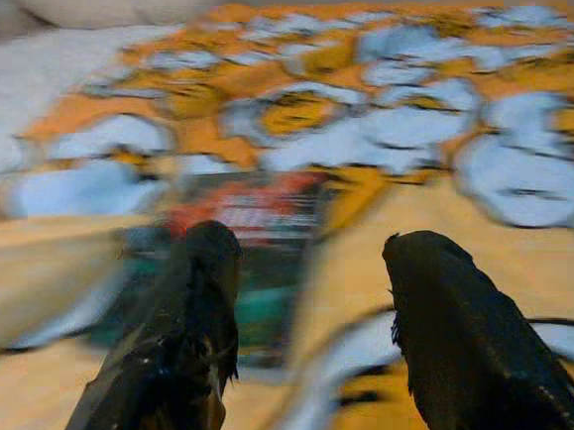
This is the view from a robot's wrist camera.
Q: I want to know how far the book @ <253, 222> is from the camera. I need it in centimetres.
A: 33.8 cm
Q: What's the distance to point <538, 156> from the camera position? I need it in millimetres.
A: 385 mm
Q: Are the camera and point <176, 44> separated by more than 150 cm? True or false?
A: false
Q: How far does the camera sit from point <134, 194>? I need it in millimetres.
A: 368 mm
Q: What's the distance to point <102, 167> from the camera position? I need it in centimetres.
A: 37.6 cm
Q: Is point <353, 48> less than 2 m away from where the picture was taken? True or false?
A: true
